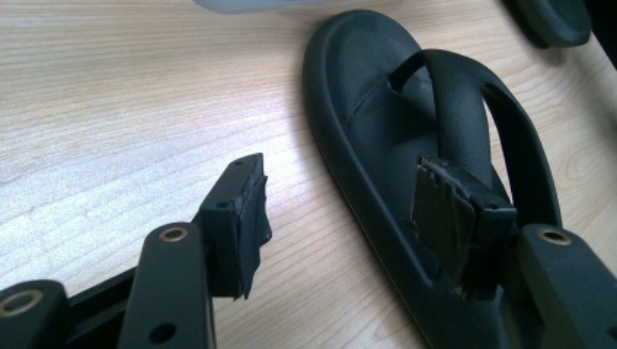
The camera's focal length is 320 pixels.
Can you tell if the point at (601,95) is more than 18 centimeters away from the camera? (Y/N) Y
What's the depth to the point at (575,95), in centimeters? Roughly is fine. About 36 centimeters from the camera.
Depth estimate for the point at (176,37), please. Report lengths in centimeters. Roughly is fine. Close to 17 centimeters.
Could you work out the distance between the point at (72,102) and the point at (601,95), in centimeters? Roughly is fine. Around 55 centimeters, point to point.
